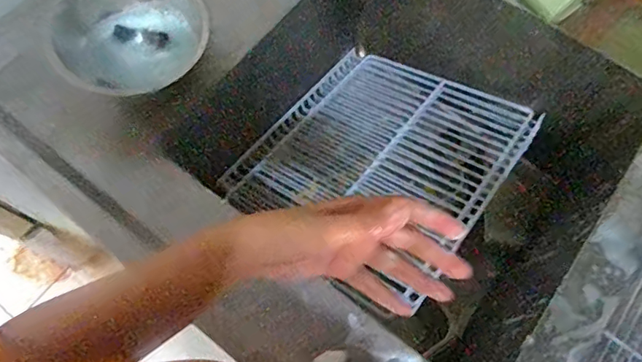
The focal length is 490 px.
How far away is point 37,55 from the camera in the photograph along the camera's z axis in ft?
1.955

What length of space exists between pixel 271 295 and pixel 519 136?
1.620 feet

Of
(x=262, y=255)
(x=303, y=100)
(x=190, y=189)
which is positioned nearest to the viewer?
(x=262, y=255)

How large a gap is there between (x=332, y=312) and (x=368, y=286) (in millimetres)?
150

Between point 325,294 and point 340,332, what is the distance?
0.135 feet

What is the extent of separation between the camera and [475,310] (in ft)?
1.724

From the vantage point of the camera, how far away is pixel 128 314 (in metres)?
0.298

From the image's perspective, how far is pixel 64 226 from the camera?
1.111 metres

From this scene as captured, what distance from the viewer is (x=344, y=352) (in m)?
0.499

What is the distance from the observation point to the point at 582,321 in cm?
51.0

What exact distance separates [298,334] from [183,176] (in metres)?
0.292

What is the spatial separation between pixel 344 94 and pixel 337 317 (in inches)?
18.78

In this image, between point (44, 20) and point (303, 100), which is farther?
point (303, 100)

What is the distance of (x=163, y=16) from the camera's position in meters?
0.589

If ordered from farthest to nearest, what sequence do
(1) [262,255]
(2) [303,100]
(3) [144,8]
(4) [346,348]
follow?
(2) [303,100] > (3) [144,8] > (4) [346,348] > (1) [262,255]

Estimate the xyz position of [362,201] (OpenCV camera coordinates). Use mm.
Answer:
(29, 15, 344)

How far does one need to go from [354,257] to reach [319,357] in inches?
7.07

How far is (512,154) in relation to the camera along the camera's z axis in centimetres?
75.7

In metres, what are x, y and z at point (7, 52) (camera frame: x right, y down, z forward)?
(-0.378, -0.154, 0.594)

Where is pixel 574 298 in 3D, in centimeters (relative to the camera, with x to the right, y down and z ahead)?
(26.7, 12.3, 51.8)

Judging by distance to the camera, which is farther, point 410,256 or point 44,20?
point 44,20

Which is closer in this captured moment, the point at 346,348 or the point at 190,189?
the point at 346,348

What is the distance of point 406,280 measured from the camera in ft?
1.198
